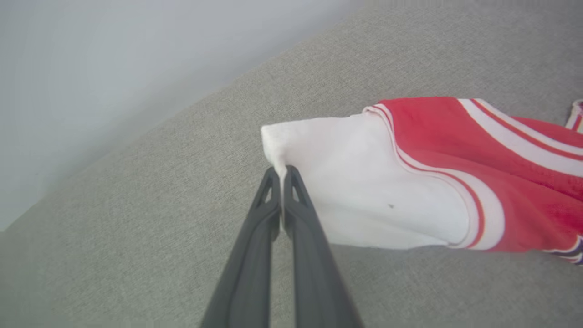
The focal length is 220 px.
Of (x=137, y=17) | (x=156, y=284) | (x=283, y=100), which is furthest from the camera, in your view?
(x=137, y=17)

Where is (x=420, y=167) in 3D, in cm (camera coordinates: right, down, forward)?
(8.8, 0.7, 14.7)

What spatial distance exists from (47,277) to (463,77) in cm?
45.5

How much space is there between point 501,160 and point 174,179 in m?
0.272

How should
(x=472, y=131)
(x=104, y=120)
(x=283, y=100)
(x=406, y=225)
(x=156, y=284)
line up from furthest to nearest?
(x=104, y=120) → (x=283, y=100) → (x=156, y=284) → (x=472, y=131) → (x=406, y=225)

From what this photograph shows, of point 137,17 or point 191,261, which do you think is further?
point 137,17

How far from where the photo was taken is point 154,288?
18.4 cm

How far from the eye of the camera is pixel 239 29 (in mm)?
385

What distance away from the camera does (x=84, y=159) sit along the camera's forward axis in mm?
424

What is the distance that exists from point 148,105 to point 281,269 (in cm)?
39.7

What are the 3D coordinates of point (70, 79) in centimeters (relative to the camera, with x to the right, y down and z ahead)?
(-31.9, -11.3, 31.5)

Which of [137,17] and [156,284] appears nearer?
[156,284]

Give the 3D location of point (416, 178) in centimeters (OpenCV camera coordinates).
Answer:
(8.3, 1.4, 14.2)

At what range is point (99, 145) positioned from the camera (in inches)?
16.81

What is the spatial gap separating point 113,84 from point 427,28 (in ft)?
1.476

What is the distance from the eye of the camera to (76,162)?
0.421m

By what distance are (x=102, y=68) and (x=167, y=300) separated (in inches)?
13.43

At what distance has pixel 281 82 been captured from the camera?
248mm

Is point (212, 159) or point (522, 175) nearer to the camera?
point (522, 175)

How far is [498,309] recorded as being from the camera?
0.459 feet

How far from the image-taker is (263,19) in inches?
15.38

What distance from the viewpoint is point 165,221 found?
20.6 cm

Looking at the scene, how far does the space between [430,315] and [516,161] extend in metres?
0.120
